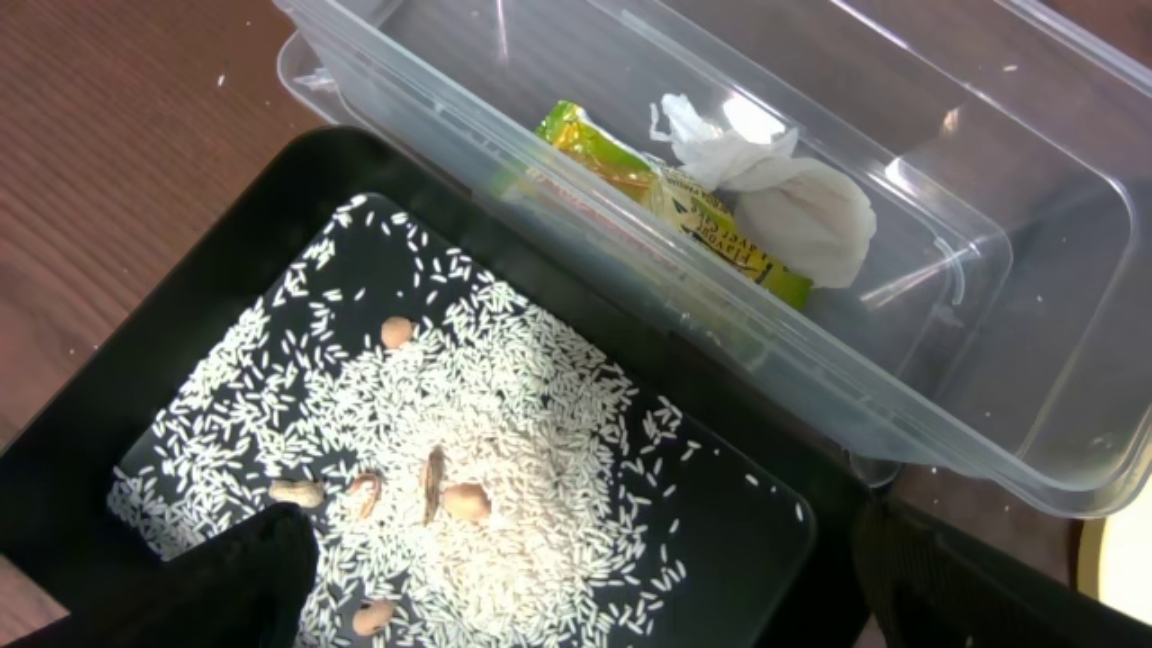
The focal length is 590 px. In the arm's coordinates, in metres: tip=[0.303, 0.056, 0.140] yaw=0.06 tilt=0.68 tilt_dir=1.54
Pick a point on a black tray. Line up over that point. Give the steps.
Black tray: pixel (65, 540)
Going straight down, the gripper lands at: (549, 488)
Offset right in the picture ≈ -0.179 m
Offset up in the picture ≈ -0.020 m
Picture right, in the arm's axes = (cos(yaw), sin(yaw)) = (cos(0.06), sin(0.06)) = (0.998, 0.060)
Picture up, in the arm's axes = (-sin(yaw), cos(yaw)) = (-0.060, 0.998)
Move = offset right · picture right + offset up · picture up = -0.179 · (0.998, 0.060) + (-0.020) · (-0.060, 0.998) = (-0.177, -0.031) m
Goal = tip + move = (0.303, 0.056) + (-0.177, -0.031) = (0.126, 0.025) m
Length of the move = √((-0.177)² + (-0.031)²) = 0.180 m
Lined up to begin with (within 0.02 m)? 0.180 ≥ 0.02, so no
